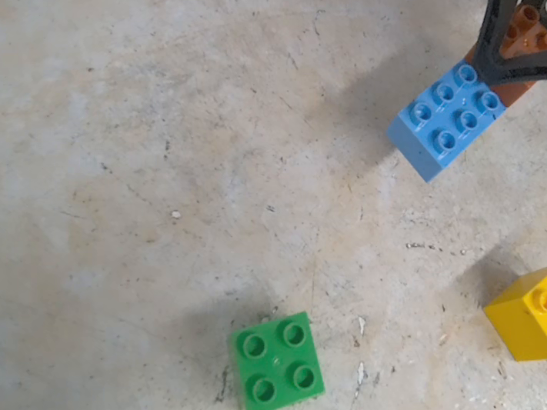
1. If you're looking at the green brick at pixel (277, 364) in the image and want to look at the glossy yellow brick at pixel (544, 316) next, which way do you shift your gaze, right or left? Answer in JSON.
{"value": "right"}
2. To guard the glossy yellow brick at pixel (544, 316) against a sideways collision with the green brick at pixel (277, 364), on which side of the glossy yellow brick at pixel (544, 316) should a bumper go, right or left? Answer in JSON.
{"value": "left"}
